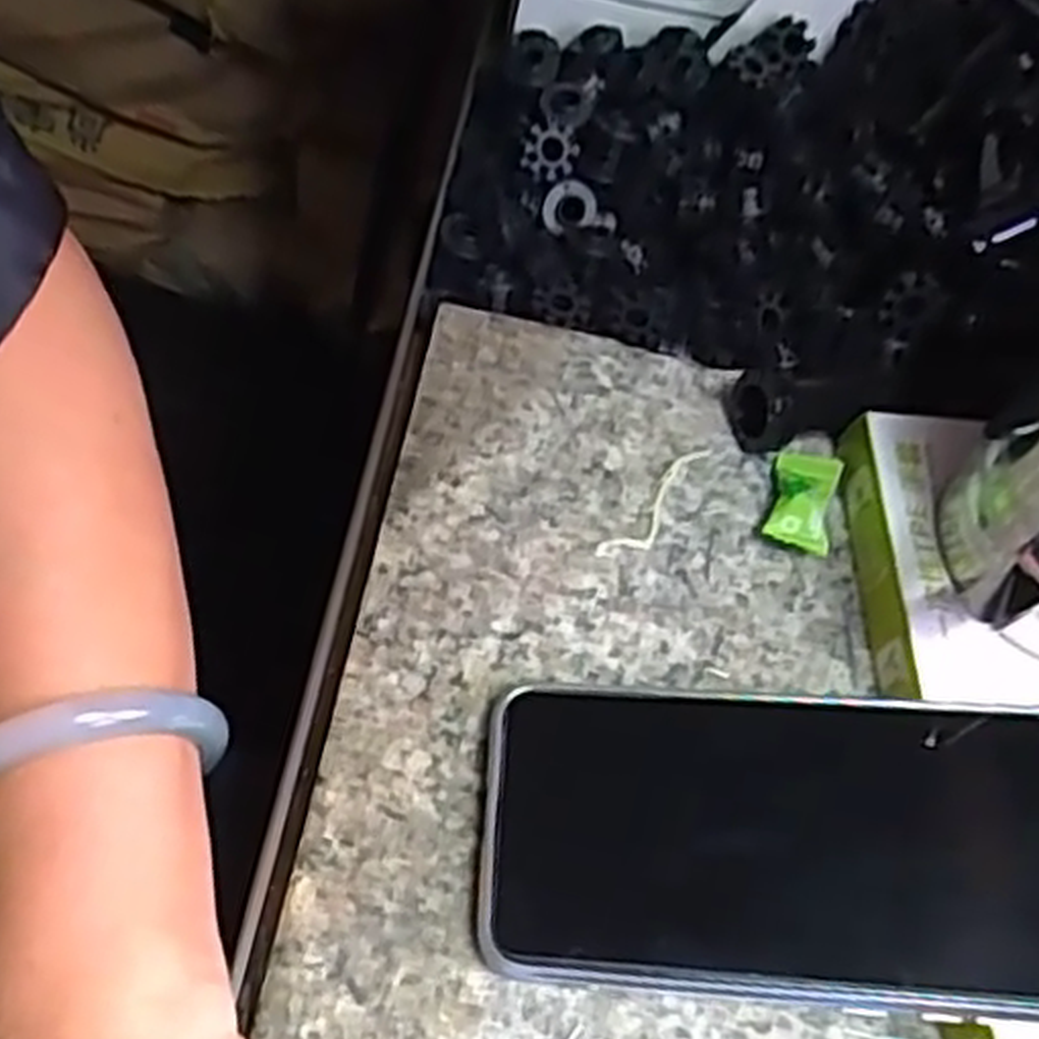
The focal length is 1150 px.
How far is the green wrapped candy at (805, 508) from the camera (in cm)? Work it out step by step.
Edge pixels: (812, 448), (792, 551)
Actual span ~ 3.1 cm
Span in the image = sqrt((812 - 792)**2 + (551 - 448)**2) = 105 px
Distance = focal length * actual span / span in the image = 1150 * 3.1 / 105 = 34.0 cm
